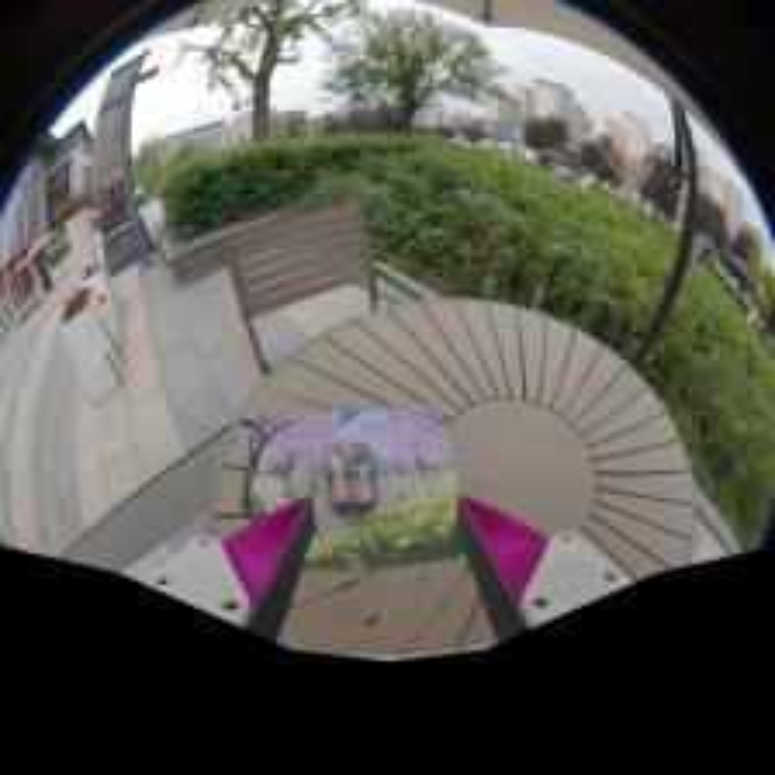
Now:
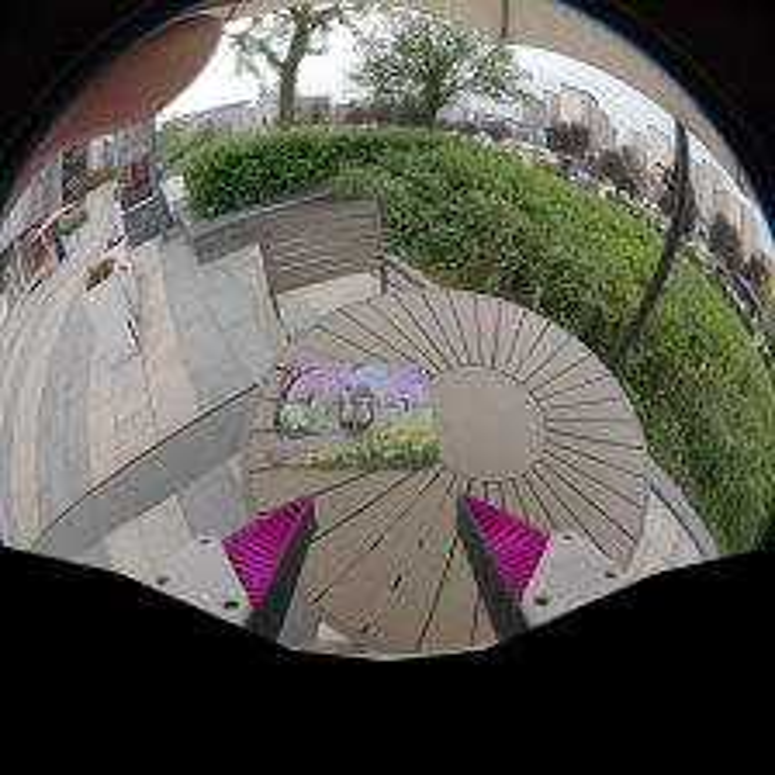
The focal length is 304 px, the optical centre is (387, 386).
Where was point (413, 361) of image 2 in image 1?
[423, 401]
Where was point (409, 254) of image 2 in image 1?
[397, 262]
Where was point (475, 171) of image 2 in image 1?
[460, 170]
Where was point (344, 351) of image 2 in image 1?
[330, 393]
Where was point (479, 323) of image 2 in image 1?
[498, 339]
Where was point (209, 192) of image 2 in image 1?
[185, 211]
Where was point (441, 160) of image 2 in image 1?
[423, 162]
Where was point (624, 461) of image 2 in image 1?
[673, 492]
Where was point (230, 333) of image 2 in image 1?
[211, 361]
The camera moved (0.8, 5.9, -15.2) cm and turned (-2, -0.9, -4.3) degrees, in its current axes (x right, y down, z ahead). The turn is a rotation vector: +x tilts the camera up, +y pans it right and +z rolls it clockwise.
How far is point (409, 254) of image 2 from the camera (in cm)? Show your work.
In image 1: (397, 262)
Lens distortion: too large to triangulate
Depth by eye ≈ 237.6 cm
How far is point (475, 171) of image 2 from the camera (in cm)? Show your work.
In image 1: (460, 170)
Lens distortion: too large to triangulate
Depth by eye ≈ 231.6 cm
